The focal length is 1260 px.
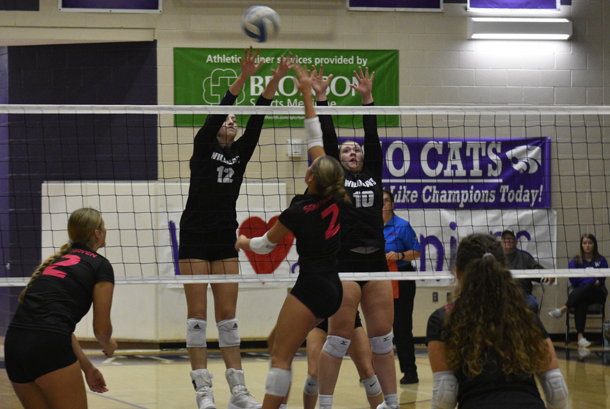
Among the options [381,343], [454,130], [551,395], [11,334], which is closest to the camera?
[551,395]

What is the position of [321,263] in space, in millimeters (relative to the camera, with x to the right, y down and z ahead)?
(94, 328, 7012)

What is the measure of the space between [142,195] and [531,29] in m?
5.79

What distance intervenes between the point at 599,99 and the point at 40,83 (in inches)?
305

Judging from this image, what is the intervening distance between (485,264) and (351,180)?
13.7 ft

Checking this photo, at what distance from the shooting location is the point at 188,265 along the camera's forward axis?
28.2ft

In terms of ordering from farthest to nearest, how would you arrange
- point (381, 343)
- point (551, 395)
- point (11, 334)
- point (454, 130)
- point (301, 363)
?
point (454, 130)
point (301, 363)
point (381, 343)
point (11, 334)
point (551, 395)

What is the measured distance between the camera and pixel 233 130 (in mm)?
8945

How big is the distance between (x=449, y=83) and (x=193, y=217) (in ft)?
30.7

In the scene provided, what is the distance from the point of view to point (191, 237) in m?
8.66

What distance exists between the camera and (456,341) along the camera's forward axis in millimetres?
4309

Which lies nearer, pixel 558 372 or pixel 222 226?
pixel 558 372

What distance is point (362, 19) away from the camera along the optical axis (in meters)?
17.2

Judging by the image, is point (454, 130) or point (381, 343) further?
point (454, 130)

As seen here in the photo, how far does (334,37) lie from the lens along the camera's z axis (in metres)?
17.0

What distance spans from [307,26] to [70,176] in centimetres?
376

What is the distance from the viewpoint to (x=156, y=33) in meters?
16.5

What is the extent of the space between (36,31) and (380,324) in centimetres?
939

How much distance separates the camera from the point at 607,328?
1603cm

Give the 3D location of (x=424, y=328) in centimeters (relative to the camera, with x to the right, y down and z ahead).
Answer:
(162, 168, 1706)

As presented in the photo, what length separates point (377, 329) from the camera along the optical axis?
27.1ft

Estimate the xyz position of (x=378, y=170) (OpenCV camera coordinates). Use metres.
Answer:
(0.52, -0.24, 8.83)

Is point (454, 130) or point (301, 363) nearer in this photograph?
point (301, 363)
